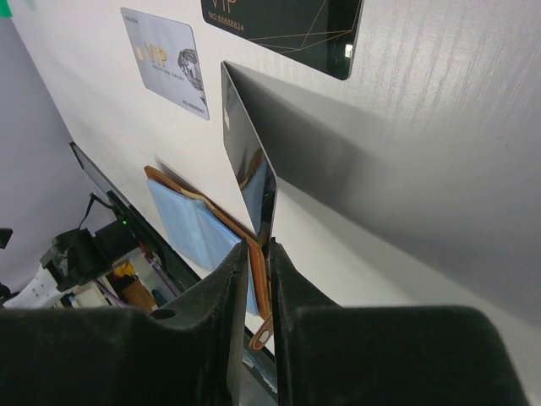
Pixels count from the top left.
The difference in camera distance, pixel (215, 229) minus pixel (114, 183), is -30.8 centimeters.
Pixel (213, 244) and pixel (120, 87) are 16.4 centimeters apart.
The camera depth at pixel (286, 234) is 20.2 centimeters.
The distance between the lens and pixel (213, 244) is 28.4 centimeters.
